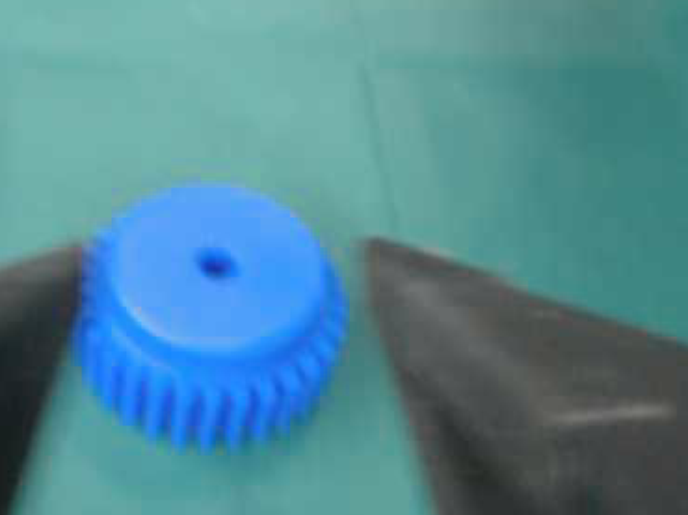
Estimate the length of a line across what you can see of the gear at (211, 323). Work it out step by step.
True size: about 8.8 cm
Opposite edges: (196, 447), (228, 187)
Size in pixels = sqrt((228 - 196)^2 + (447 - 187)^2) = 262 px
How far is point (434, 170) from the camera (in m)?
0.49
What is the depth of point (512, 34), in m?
0.57
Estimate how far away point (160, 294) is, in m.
0.37
